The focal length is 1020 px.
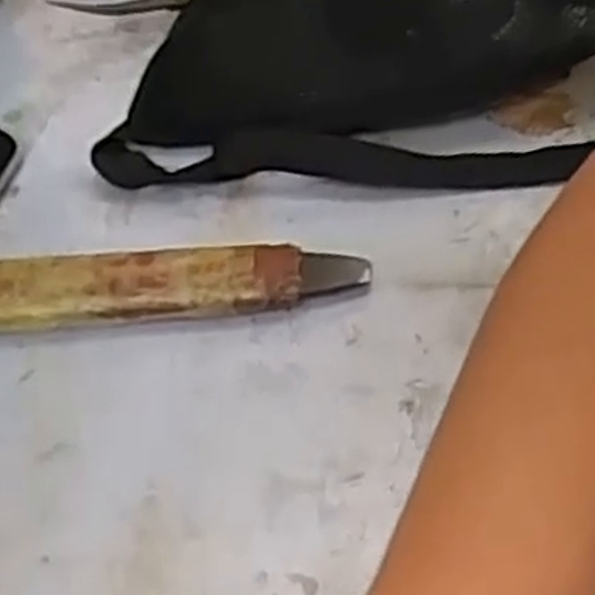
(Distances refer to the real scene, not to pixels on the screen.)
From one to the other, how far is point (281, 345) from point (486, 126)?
0.17 meters

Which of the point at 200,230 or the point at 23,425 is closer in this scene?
the point at 23,425

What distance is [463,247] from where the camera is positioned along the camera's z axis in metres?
0.48

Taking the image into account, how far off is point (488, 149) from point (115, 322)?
0.20 meters

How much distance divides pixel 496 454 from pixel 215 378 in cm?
18.6

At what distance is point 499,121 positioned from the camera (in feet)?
1.74

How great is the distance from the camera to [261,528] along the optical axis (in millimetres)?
414

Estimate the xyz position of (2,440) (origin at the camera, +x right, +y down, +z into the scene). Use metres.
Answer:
(-0.124, 0.060, 0.453)

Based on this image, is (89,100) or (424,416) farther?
(89,100)

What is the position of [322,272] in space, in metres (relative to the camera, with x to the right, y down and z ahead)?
(0.012, -0.012, 0.474)

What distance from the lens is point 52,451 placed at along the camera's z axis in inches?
17.53

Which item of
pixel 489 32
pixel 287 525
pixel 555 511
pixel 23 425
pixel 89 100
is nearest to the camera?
pixel 555 511

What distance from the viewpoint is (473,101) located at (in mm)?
526

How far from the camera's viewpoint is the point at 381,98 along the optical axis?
522 mm

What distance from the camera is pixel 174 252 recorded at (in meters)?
0.48

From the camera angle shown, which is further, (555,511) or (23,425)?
(23,425)

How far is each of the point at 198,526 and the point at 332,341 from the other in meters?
0.10

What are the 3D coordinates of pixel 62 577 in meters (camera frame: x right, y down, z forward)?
(-0.089, 0.106, 0.414)

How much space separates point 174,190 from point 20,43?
18.1 centimetres

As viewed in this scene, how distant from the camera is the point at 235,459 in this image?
0.43m

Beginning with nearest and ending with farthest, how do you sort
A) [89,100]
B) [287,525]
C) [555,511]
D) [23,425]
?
[555,511], [287,525], [23,425], [89,100]

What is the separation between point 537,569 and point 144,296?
9.73 inches

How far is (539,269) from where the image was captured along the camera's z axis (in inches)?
12.83
